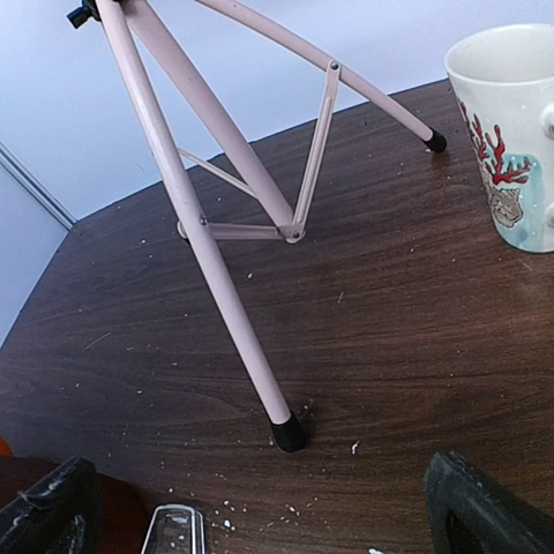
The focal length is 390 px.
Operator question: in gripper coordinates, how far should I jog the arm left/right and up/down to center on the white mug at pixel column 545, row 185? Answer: 16.9 cm to the right / 6.2 cm up.
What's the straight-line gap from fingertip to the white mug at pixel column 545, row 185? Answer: About 22.0 cm.
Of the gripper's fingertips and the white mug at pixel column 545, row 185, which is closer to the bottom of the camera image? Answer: The gripper's fingertips.
